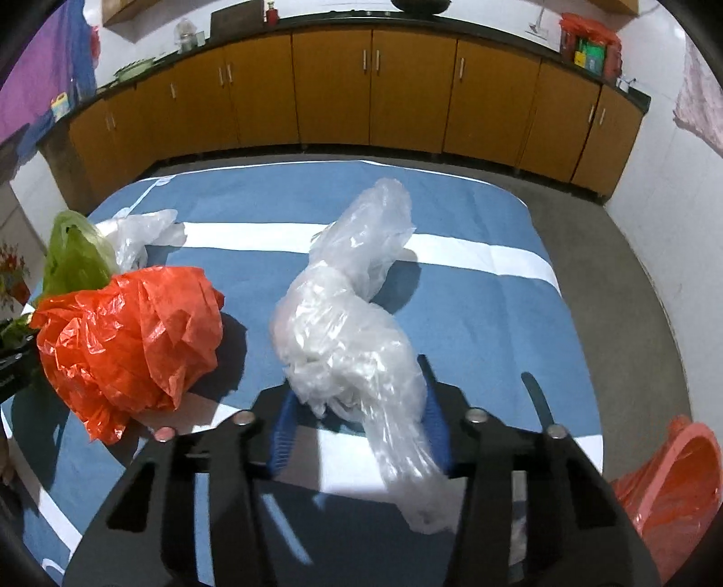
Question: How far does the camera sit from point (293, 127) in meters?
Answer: approx. 1.231 metres

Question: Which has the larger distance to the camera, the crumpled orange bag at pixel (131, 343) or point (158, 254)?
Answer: point (158, 254)

